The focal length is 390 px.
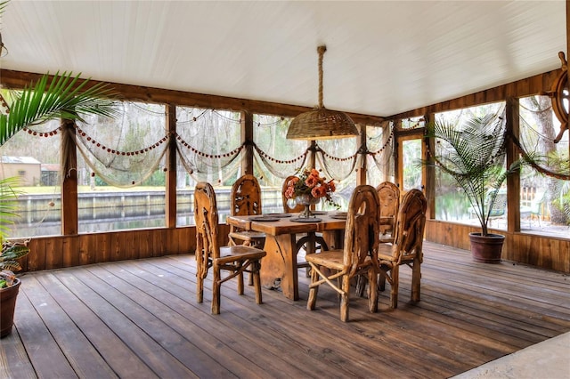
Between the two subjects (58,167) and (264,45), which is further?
(58,167)

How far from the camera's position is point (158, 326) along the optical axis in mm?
2830

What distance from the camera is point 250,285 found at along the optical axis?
403cm

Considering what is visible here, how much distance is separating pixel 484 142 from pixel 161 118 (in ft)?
14.8

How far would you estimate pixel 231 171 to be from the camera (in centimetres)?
594

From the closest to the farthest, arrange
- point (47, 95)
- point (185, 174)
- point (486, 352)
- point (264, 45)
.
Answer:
1. point (47, 95)
2. point (486, 352)
3. point (264, 45)
4. point (185, 174)

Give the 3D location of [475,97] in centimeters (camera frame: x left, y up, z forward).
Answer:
(-287, 139, 583)

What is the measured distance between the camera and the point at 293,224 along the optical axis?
10.9ft

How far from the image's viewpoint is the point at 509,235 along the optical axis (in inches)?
209

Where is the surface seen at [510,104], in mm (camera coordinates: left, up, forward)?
(-3108, 1171, 5324)

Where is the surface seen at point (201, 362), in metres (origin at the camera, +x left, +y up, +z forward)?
(0.49, -1.02, 2.28)

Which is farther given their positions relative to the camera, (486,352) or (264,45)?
(264,45)

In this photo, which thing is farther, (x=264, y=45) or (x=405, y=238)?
(x=264, y=45)

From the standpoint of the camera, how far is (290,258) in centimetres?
351

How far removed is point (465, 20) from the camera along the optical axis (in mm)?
3607

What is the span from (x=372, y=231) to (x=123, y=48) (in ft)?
9.70

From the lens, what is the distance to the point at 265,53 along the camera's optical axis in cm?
411

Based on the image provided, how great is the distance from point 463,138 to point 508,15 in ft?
7.32

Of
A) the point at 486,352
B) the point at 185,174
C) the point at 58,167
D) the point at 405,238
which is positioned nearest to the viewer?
the point at 486,352

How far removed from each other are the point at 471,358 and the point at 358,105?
4.86 meters

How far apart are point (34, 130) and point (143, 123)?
49.5 inches

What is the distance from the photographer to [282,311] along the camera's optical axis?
3.16 m

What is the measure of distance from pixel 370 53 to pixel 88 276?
13.0 feet
